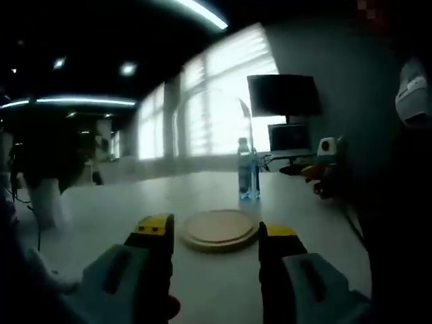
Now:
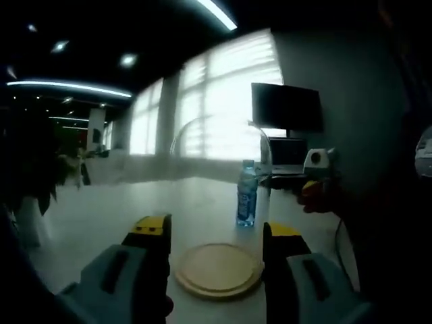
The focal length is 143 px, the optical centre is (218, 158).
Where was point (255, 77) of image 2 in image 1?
[252, 71]
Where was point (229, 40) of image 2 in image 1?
[222, 38]
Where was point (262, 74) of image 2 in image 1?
[258, 67]
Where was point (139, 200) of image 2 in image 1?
[150, 190]
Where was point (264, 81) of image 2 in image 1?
[260, 73]
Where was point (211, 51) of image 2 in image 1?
[208, 51]
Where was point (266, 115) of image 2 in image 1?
[265, 104]
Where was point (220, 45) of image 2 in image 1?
[215, 44]
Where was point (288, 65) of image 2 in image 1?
[281, 56]
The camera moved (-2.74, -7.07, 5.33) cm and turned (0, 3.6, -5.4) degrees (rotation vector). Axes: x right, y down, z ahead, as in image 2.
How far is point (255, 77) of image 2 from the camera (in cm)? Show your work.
In image 1: (252, 71)
Lens distortion: too large to triangulate
Estimated depth ≈ 153.7 cm
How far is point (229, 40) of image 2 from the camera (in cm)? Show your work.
In image 1: (222, 38)
Lens distortion: too large to triangulate
Estimated depth ≈ 178.2 cm
